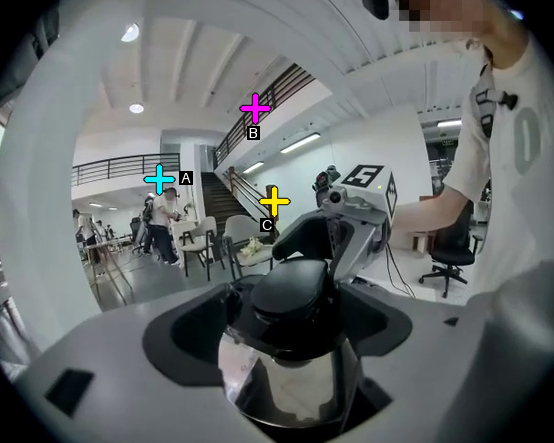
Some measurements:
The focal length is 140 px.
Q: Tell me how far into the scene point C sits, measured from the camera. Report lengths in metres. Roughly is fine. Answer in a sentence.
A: Relative to the camera, point C sits at a depth of 3.0 m.
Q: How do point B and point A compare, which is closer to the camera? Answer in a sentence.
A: Between point B and point A, the one that comes first in depth is point B.
